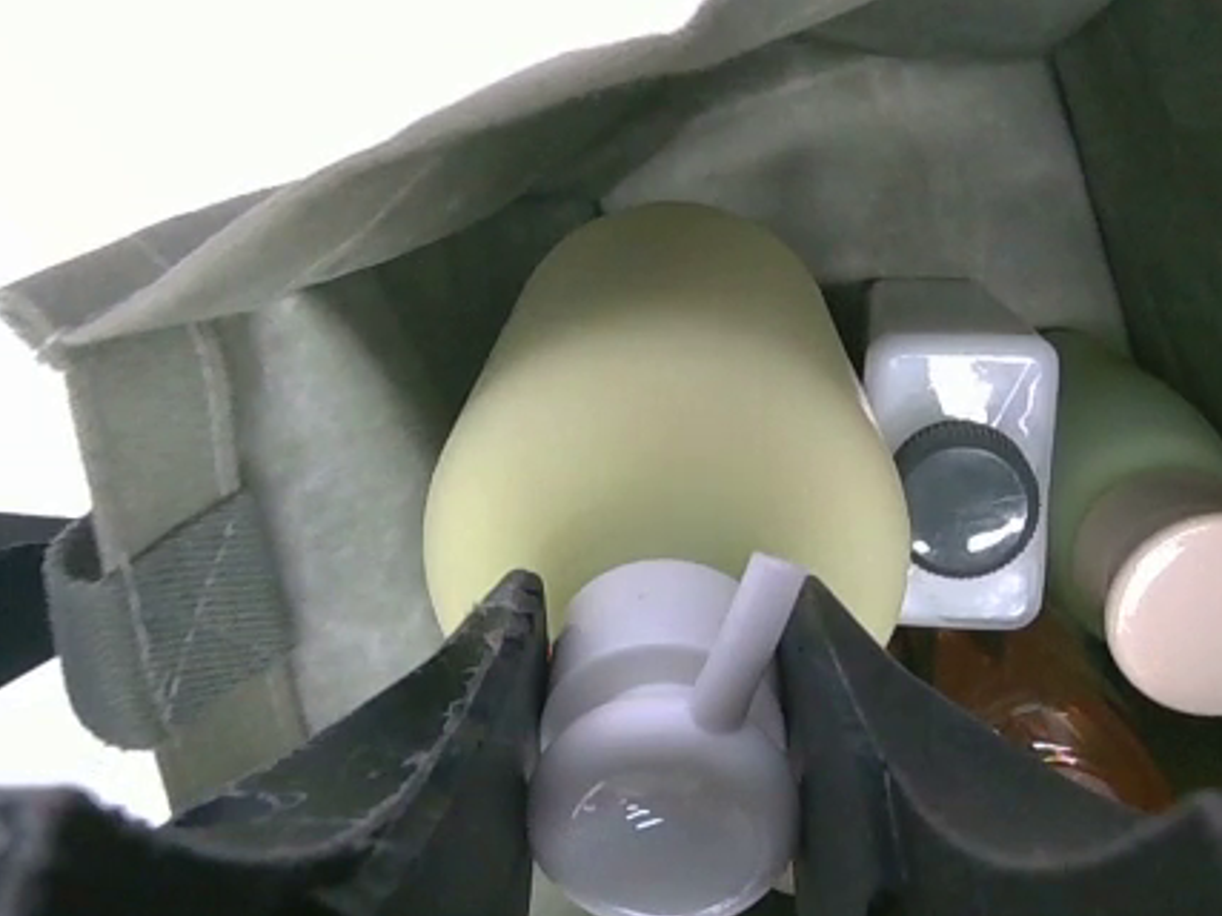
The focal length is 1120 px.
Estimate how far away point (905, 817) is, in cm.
7.2
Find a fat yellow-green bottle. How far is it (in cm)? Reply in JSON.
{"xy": [662, 407], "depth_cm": 16.8}
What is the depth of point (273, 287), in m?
0.183
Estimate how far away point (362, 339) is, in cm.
21.8
